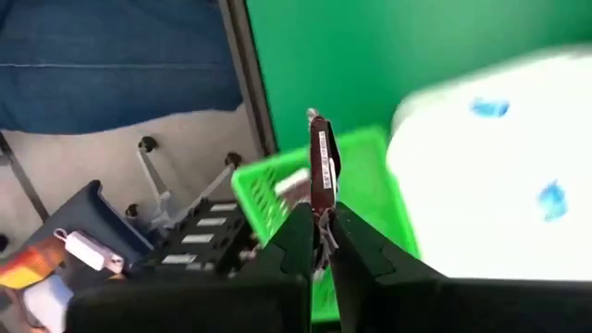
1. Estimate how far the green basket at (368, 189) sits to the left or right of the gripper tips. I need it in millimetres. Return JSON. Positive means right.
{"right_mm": 54}
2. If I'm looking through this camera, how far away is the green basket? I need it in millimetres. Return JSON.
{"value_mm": 263}
